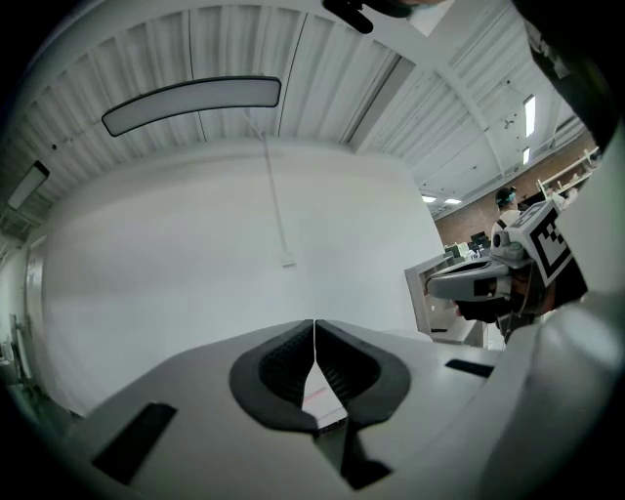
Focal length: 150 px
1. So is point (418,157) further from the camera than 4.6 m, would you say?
No.
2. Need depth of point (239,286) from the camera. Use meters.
It's about 0.820 m away.
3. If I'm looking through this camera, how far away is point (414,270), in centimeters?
I'd estimate 113.7 cm.
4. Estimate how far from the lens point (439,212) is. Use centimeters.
Looks like 413.8 cm.
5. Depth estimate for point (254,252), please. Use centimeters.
About 90.2 cm.
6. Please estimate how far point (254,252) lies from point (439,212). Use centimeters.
About 594.0 cm.
